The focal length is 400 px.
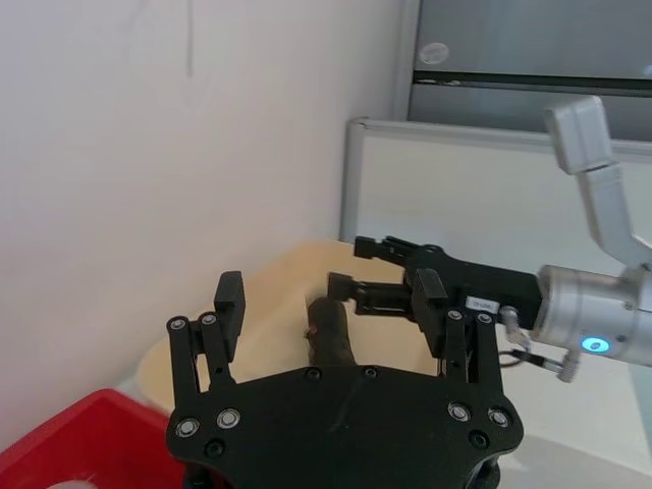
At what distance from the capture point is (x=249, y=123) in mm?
546

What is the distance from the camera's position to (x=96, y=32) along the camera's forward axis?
0.332m

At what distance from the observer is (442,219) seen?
2.596ft

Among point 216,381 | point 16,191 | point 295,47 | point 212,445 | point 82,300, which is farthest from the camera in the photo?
point 295,47

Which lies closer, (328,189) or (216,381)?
(216,381)

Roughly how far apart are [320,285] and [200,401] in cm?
56.6

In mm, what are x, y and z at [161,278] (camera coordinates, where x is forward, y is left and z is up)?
(474, 193, -38)

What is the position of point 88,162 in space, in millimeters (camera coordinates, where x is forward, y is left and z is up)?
(356, 212, 75)

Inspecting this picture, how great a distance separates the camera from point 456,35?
1058 millimetres

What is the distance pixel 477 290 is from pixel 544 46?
968 millimetres

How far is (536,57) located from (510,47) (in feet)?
0.222

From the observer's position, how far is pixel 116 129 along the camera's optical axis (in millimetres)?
373

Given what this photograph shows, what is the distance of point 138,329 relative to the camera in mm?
457

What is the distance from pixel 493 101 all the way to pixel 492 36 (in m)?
0.161

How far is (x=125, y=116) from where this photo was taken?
37.7 centimetres

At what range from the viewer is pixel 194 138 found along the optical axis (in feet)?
1.518

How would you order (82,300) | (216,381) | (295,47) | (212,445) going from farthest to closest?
(295,47) > (82,300) > (216,381) > (212,445)

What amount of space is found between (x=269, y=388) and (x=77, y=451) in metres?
0.308

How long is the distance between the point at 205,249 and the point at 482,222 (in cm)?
51.6

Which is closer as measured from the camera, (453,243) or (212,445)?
(212,445)

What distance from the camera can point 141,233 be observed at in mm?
430

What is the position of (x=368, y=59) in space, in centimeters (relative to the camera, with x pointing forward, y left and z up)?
(86.6, -9.4, 40.5)

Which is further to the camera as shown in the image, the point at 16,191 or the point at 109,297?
the point at 109,297
